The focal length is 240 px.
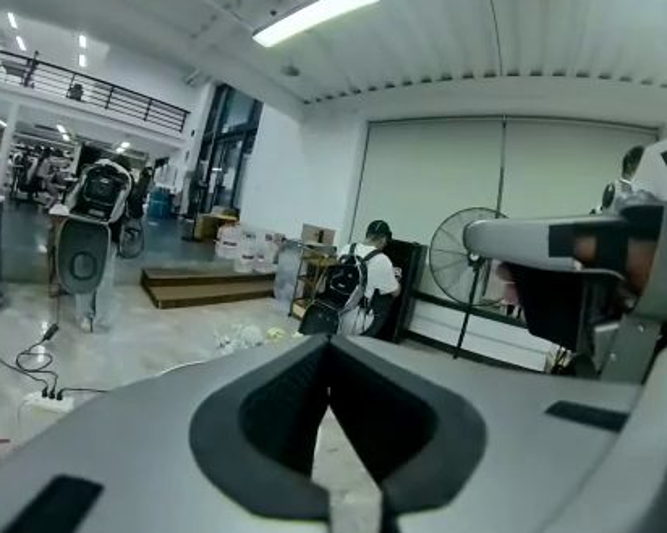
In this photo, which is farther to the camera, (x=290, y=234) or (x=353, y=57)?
(x=290, y=234)

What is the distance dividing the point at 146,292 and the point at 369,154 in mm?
3117

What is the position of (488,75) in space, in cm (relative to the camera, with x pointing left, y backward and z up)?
(-162.4, -177.7, 184.7)

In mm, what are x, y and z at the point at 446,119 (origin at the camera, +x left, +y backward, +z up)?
(-1349, -2384, 1663)

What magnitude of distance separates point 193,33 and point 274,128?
2.217m

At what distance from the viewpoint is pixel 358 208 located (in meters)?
3.128

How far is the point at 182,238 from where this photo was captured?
3817 mm

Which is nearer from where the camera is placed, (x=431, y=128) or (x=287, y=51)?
(x=287, y=51)

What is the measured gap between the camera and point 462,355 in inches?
92.07

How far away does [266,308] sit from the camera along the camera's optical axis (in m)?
2.693

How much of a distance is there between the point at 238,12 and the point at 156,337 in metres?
2.788

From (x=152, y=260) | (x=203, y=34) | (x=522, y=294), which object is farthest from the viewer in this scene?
(x=152, y=260)

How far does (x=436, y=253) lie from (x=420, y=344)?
109.8 cm

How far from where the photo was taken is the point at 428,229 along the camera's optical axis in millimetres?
2635

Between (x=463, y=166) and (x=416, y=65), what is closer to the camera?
(x=416, y=65)

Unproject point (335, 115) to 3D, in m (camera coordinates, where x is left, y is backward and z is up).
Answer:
(-0.054, -3.020, 2.111)

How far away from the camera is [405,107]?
7.905 ft

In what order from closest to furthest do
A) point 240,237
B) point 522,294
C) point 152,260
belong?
point 522,294 → point 152,260 → point 240,237

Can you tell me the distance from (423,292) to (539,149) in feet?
6.268

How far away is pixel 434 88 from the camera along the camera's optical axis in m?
2.169

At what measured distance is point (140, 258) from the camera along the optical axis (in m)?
2.322

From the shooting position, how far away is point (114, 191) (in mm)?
1111

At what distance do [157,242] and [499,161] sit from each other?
4583 mm
